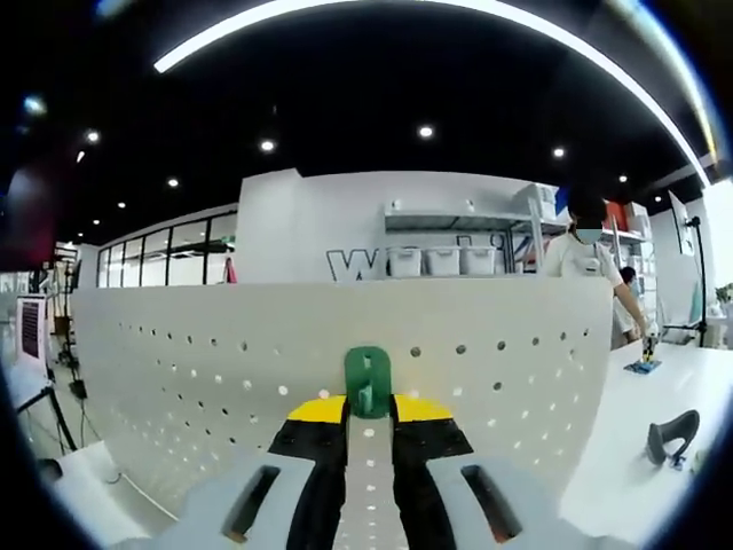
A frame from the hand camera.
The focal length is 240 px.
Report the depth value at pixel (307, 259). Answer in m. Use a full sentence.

Relative to the camera, pixel (307, 259) sits at a depth of 2.549 m.

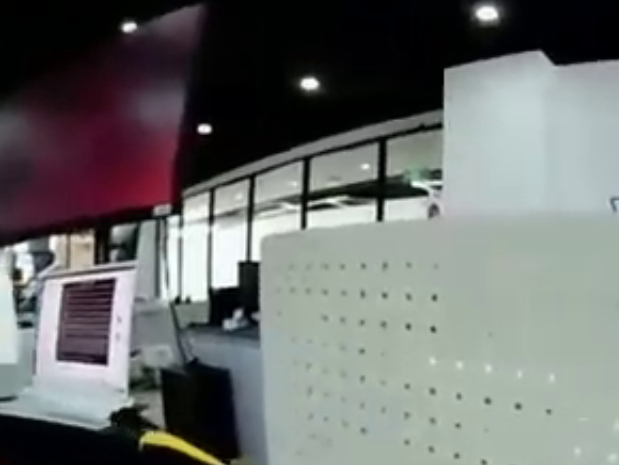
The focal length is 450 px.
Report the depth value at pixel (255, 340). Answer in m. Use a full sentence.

Relative to the camera, pixel (255, 340) sits at a depth of 2.381 m.

